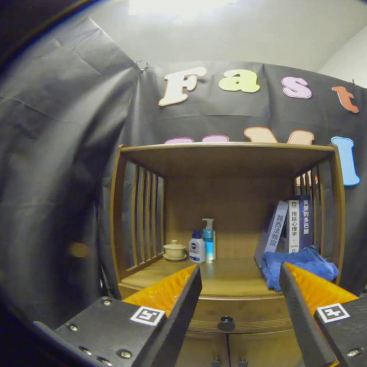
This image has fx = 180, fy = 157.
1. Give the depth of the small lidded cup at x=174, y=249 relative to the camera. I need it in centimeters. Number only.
60.5
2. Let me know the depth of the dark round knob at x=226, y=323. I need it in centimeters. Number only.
28.1
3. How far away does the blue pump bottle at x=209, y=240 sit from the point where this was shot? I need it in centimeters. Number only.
60.7
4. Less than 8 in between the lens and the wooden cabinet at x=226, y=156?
no
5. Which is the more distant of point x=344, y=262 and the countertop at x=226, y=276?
point x=344, y=262
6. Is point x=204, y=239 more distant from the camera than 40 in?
no
